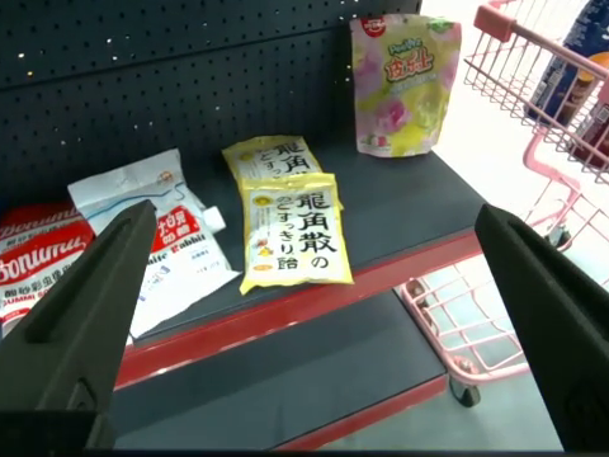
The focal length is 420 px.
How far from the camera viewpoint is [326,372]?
82.6cm

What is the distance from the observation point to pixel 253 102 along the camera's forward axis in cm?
62.4

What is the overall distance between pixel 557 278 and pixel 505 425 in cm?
94.8

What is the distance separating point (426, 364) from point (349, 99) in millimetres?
541

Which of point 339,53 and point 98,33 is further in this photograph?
point 339,53

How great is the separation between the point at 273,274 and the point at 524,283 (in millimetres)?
383

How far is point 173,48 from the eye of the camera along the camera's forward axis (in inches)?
20.68

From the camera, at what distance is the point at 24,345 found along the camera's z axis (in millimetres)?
74

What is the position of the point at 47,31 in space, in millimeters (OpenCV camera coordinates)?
(-289, -222, 455)

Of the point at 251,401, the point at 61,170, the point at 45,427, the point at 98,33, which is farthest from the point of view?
the point at 251,401

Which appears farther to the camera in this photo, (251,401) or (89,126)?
(251,401)

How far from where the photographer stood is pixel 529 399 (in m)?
0.92

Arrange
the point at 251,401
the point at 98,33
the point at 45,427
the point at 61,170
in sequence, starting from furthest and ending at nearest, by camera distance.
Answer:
the point at 251,401 > the point at 61,170 > the point at 98,33 > the point at 45,427

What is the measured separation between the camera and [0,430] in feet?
0.20

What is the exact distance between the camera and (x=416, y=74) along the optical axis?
2.019 feet

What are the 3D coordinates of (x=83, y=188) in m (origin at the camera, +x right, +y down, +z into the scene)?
(-0.274, -0.049, 0.499)

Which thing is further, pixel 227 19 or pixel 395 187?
pixel 395 187

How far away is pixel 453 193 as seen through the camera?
24.24 inches

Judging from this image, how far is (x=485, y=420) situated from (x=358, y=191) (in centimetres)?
61.5

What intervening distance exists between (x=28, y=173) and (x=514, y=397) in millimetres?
1018

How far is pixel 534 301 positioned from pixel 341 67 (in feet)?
2.00

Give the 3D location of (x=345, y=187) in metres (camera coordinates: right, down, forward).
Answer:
(0.059, -0.060, 0.617)

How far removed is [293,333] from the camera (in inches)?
34.60
